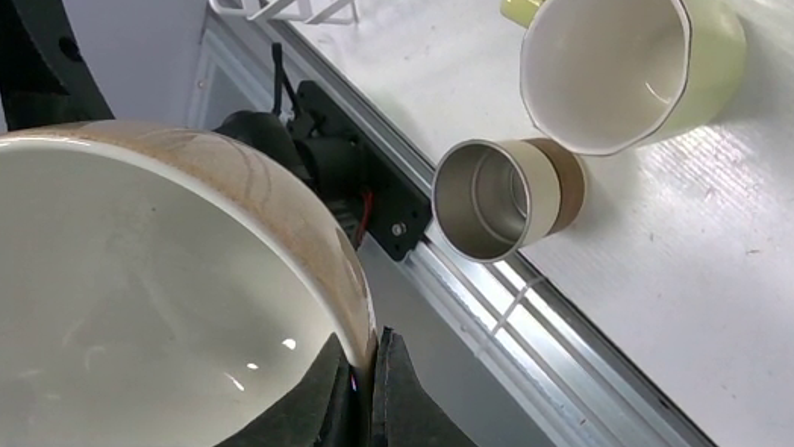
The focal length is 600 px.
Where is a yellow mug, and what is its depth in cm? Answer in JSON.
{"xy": [635, 55], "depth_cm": 34.0}
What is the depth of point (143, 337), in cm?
17.4
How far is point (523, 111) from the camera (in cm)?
43.0
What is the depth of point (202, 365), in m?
0.179
